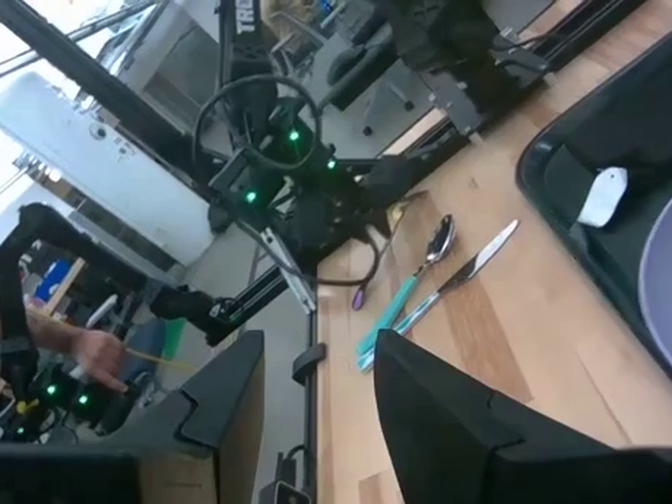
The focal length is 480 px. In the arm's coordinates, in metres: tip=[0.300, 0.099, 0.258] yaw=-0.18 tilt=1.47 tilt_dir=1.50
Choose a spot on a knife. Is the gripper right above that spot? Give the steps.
Knife: pixel (468, 270)
Going straight down, the gripper lands: below the picture
Gap right in the picture ≈ 0.008 m
Gap up in the picture ≈ 0.346 m
Picture right, in the arm's axes = (cos(yaw), sin(yaw)) = (cos(-0.18), sin(-0.18)) = (0.984, -0.179)
Picture up, in the arm's axes = (-sin(yaw), cos(yaw)) = (0.179, 0.984)
Move = gap right × picture right + gap up × picture up = 0.008 × (0.984, -0.179) + 0.346 × (0.179, 0.984) = (0.070, 0.339) m
New position = tip + move = (0.300, 0.099) + (0.070, 0.339) = (0.370, 0.438) m
Distance to move = √(0.070² + 0.339²) = 0.346 m
Lined up (within 0.02 m)? 0.346 ≥ 0.02, so no
